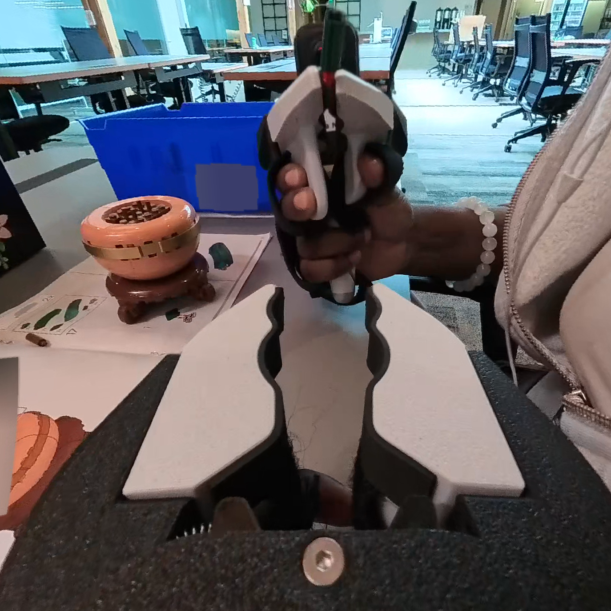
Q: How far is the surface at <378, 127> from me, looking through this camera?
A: 6.7 inches
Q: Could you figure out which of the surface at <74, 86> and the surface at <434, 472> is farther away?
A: the surface at <74, 86>
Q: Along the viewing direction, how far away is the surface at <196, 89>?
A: 176.8 inches
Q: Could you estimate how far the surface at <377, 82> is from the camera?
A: 65.5 inches
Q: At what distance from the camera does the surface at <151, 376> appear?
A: 3.5 inches
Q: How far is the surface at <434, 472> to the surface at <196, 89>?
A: 209.7 inches
